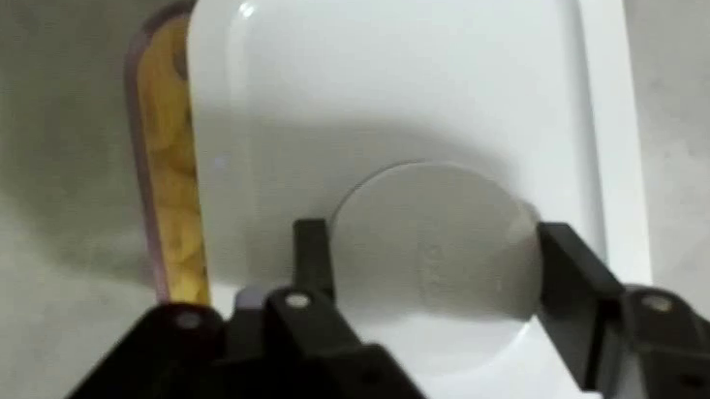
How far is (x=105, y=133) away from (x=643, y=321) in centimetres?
28.4

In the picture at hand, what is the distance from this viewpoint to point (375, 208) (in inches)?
6.56

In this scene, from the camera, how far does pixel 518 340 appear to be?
0.583 feet

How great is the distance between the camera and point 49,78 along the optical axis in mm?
334

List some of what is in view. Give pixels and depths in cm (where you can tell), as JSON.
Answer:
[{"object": "container", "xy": [169, 151]}, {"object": "round raised button", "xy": [434, 269], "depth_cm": 16.7}, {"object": "lid", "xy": [405, 66], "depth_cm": 17.5}]

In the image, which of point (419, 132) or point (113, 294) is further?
point (113, 294)

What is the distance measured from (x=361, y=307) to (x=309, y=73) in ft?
0.191

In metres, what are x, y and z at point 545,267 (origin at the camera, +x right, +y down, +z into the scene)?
(0.043, 0.015, 0.165)

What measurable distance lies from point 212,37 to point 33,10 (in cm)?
20.3

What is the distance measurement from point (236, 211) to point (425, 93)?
0.055 metres

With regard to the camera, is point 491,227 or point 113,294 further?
point 113,294

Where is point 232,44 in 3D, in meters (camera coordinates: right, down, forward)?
(-0.029, -0.038, 0.169)

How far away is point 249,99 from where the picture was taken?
172 millimetres

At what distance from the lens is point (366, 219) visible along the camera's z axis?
6.55 inches

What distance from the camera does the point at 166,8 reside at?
1.088 feet

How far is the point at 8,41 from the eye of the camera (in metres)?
0.327

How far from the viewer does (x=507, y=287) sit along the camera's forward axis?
0.547 ft

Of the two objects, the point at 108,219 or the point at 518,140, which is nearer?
the point at 518,140
